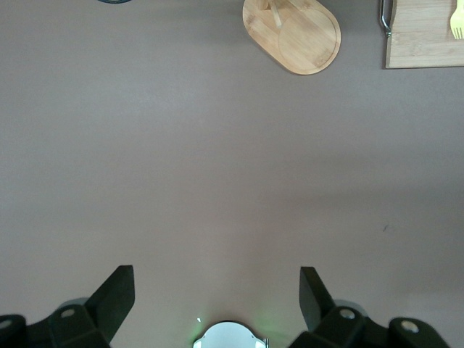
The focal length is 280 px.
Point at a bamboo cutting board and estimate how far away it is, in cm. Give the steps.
Location: (305, 43)
Opposite edges: (251, 37), (340, 37)
Apparent size = 340 - 251 = 89 px
Actual size ≈ 18.1 cm
Distance = focal length × actual size / apparent size = 280 × 18.1 / 89 = 56.9 cm
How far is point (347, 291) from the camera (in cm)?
69.7
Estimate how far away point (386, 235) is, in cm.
66.4
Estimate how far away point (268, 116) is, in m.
0.620
